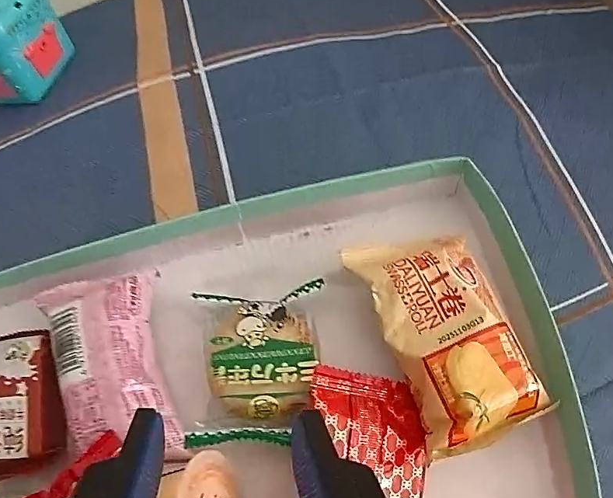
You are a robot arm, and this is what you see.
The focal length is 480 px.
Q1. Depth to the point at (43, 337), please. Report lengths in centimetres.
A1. From the look of it, the point at (43, 337) is 21 cm from the camera.

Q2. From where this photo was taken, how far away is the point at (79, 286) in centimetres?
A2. Looking through the camera, the point at (79, 286) is about 22 cm away.

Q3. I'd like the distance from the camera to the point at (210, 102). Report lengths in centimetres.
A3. The z-distance from the camera to the point at (210, 102) is 30 cm.

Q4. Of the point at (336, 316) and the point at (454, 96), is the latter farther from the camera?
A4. yes

